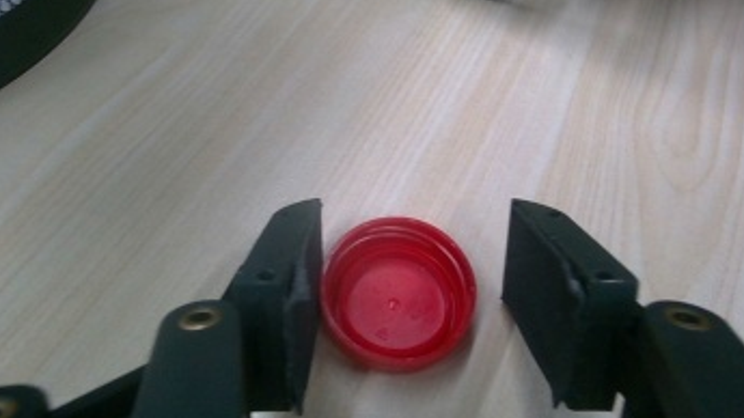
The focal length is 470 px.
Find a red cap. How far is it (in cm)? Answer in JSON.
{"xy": [397, 300], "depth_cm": 10.8}
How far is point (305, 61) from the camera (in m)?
0.151
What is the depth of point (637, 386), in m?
0.067
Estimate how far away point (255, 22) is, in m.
0.160
